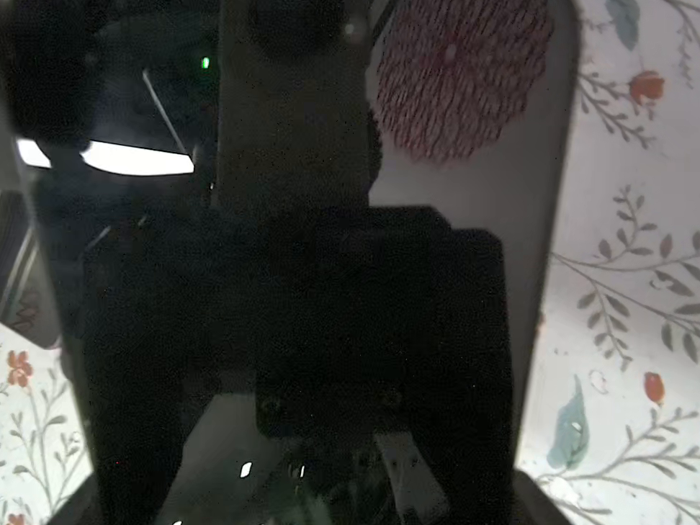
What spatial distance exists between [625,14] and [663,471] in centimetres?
15.7

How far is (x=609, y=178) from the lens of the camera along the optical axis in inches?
7.43

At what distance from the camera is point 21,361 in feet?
0.834

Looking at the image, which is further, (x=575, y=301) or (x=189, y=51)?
(x=575, y=301)

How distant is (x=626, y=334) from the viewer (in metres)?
0.188

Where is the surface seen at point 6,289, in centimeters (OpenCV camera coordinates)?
(-18.6, 1.4, 24.8)

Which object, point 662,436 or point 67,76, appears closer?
point 67,76

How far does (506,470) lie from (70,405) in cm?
23.8

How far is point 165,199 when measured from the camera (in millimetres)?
60

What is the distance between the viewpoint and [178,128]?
0.057 metres

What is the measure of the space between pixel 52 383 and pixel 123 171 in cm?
24.1

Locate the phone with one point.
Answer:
(298,253)

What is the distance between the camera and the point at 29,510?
0.823ft

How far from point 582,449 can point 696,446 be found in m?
0.035

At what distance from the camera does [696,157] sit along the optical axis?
0.182 metres

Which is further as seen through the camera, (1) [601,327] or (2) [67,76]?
(1) [601,327]

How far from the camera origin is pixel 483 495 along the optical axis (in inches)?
3.38

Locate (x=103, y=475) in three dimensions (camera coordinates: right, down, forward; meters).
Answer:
(-0.043, 0.034, 0.083)
